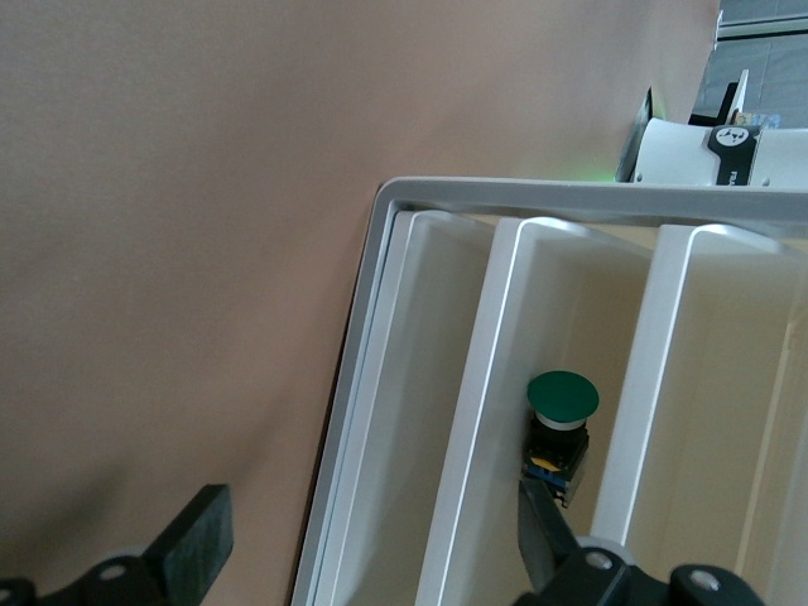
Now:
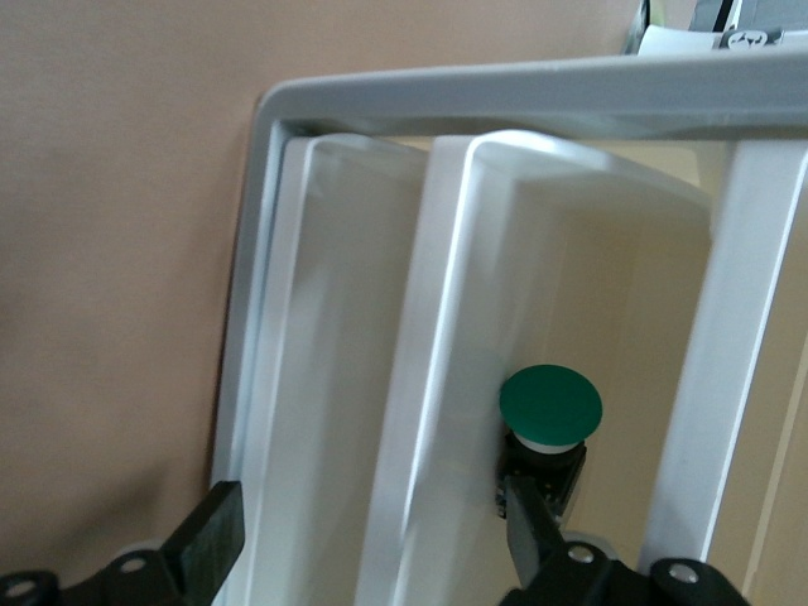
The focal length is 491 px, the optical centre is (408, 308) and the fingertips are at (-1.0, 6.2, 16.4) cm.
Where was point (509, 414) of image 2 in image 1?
[534, 402]
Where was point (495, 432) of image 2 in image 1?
[524, 416]
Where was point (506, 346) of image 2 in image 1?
[532, 357]
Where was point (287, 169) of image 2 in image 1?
[395, 231]
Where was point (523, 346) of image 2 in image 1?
[545, 358]
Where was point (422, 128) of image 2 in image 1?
[486, 212]
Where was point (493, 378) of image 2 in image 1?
[523, 378]
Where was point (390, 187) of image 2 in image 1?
[461, 246]
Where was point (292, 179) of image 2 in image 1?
[398, 238]
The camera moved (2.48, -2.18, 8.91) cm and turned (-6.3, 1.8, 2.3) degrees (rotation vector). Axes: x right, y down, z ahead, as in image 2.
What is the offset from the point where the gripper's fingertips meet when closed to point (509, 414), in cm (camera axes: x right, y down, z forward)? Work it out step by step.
In image 1: (534, 402)
Lens distortion: small
With the camera's turn undone = (534, 402) rotated by (6.3, -1.8, -2.3) degrees = (519, 342)
Parallax in y = 342 - 414 = -72 px
Pixels from centre = 342 - 308 = 34 px
Depth = (focal length * move down - pixels from centre * move ahead) / parallax = (491 * (-2.18) - 34 * 8.91) / (-72) = (-1070.38 - 302.94) / (-72) = -1373.32 / (-72) = 19.1 cm
Right of the camera = (x - centre x) * depth / focal length = (509 - 408) * 19.1 / 491 = 3.9 cm
Down from the camera = (y - centre y) * depth / focal length = (414 - 308) * 19.1 / 491 = 4.1 cm
From the fingertips = (right, down, depth) - fingertips = (3.9, 4.1, 19.1) - (-1.0, 6.2, 16.4) = (4.9, -2.1, 2.7) cm
Between the fingers? no
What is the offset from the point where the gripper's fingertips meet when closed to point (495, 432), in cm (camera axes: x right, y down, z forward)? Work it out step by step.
In image 1: (524, 416)
Lens distortion: small
With the camera's turn undone = (524, 416) rotated by (6.3, -1.8, -2.3) degrees = (509, 356)
Parallax in y = 356 - 432 = -76 px
Pixels from centre = 356 - 308 = 48 px
Depth = (focal length * move down - pixels from centre * move ahead) / parallax = (491 * (-2.18) - 48 * 8.91) / (-76) = (-1070.38 - 427.68) / (-76) = -1498.06 / (-76) = 19.7 cm
Right of the camera = (x - centre x) * depth / focal length = (495 - 408) * 19.7 / 491 = 3.5 cm
Down from the camera = (y - centre y) * depth / focal length = (432 - 308) * 19.7 / 491 = 5.0 cm
From the fingertips = (right, down, depth) - fingertips = (3.5, 5.0, 19.7) - (-1.0, 6.2, 16.4) = (4.5, -1.2, 3.3) cm
Between the fingers? no
